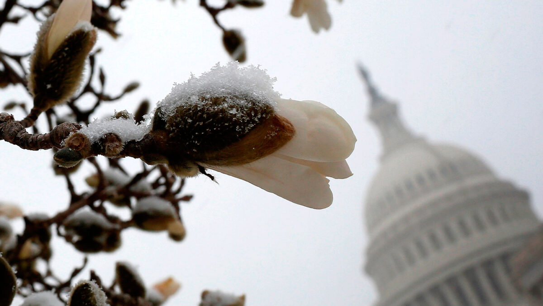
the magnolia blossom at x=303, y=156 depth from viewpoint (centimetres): 20.1
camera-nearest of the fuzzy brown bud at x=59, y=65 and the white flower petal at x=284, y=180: white flower petal
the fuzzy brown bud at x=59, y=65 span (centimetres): 3.1
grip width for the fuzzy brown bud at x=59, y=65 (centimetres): 1.7
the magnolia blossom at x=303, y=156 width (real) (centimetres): 2.9
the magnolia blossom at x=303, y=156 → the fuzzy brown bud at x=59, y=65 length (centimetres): 9.3
